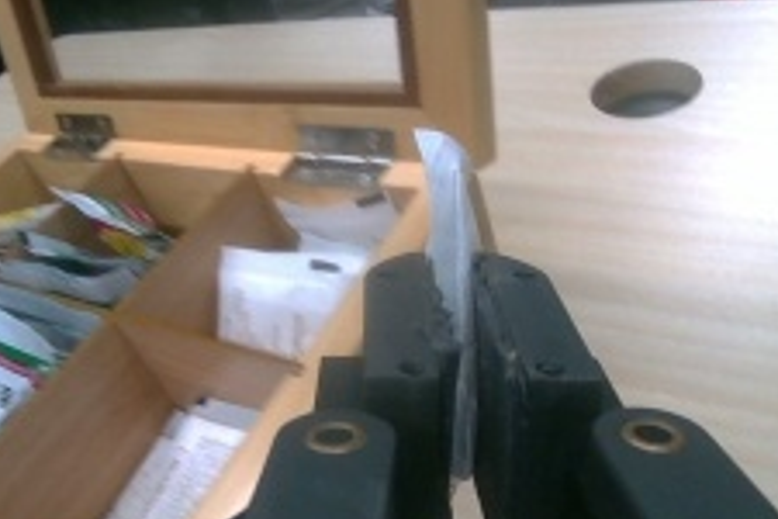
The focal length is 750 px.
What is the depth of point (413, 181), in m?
0.22
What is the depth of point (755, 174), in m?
0.29
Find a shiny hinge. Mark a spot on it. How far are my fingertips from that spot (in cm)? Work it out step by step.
Where the fingertips would meet: pixel (438, 307), depth ≈ 11.2 cm
Shiny hinge: pixel (347, 153), depth ≈ 24.0 cm
Ahead = object depth - fingertip depth = 24.0 - 11.2 = 12.8 cm
Right of the fingertips ≈ -1.9 cm
Down from the fingertips ≈ -4.1 cm
Total distance = √(ahead² + right² + down²) = √(12.8² + (-1.9)² + (-4.1)²) = 13.6 cm
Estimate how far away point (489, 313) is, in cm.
9.0
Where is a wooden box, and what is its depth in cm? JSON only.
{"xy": [219, 105], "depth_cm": 26.4}
